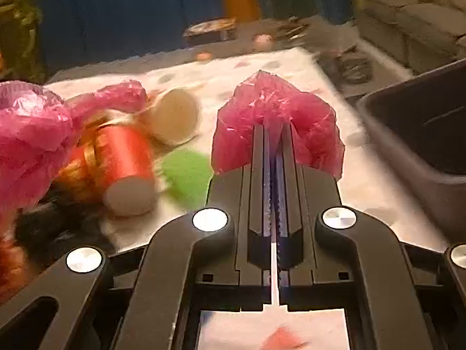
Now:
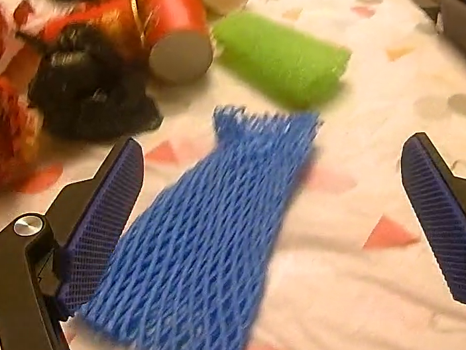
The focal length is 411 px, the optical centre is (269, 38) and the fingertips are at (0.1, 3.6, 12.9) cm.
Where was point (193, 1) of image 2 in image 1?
[141, 146]
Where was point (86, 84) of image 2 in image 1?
[55, 227]
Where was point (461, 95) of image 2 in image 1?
[372, 207]
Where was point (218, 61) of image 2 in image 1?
[165, 194]
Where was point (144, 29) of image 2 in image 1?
[99, 174]
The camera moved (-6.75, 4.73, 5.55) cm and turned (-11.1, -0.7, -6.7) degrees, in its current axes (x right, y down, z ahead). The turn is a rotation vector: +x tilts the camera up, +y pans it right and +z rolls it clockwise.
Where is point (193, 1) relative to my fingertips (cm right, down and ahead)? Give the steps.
Same point in image 1: (141, 146)
Lens distortion: too large to triangulate
Depth ~ 34.4 cm
Right of the camera = (x - centre x) * depth / focal length = (193 - 269) * 34.4 / 411 = -6.4 cm
Down from the camera = (y - centre y) * depth / focal length = (1 - 38) * 34.4 / 411 = -3.1 cm
From the fingertips = (right, down, depth) - fingertips = (-6.4, -3.1, 34.4) - (0.1, 3.6, 12.9) = (-6.5, -6.7, 21.5) cm
If I closed now, would that point be between the fingertips? no
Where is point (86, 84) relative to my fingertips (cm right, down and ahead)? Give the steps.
Same point in image 1: (55, 227)
Lens distortion: too large to triangulate
Depth ~ 24.3 cm
Right of the camera ~ -11.7 cm
Down from the camera ~ 2.9 cm
From the fingertips = (right, down, depth) - fingertips = (-11.7, 2.9, 24.3) - (0.1, 3.6, 12.9) = (-11.8, -0.7, 11.4) cm
If I closed now, would that point be between the fingertips? no
